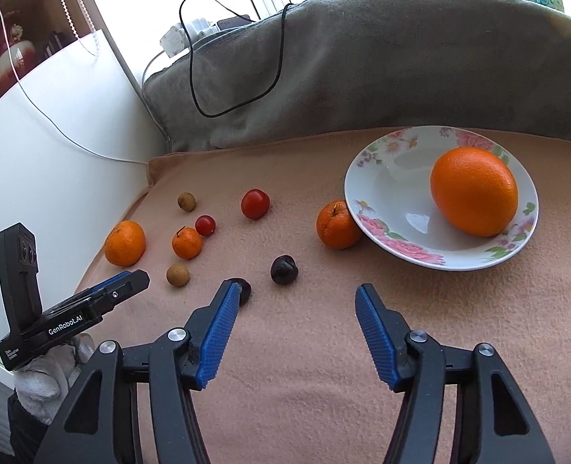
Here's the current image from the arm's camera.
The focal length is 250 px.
Input: What is the direct line distance between the point at (359, 26) and the point at (147, 312)?
A: 39 cm
B: 18 cm
Output: A
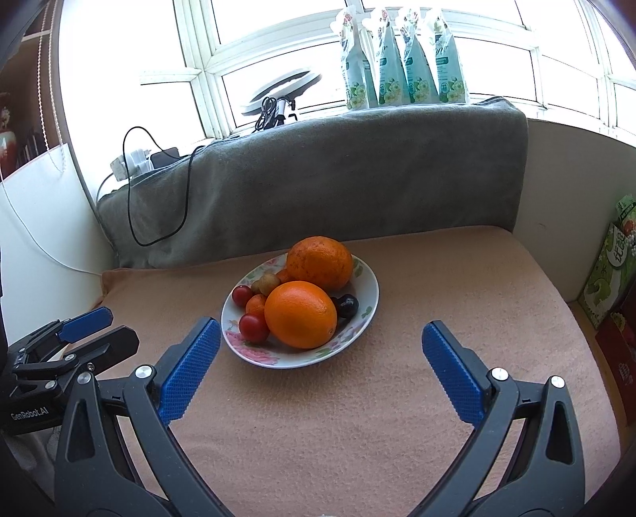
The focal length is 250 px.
Input: What is the direct line distance between the point at (390, 361) and the point at (366, 169)?
A: 22 cm
B: 15 cm
C: 32 cm
D: 46 cm
Output: A
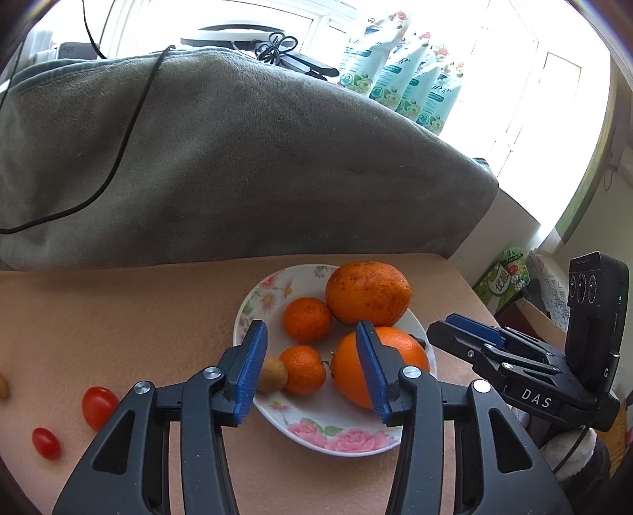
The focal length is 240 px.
Input: What is the direct line distance between the point at (277, 201) and the point at (270, 255)?
A: 7 cm
B: 5 cm
C: 10 cm
Output: A
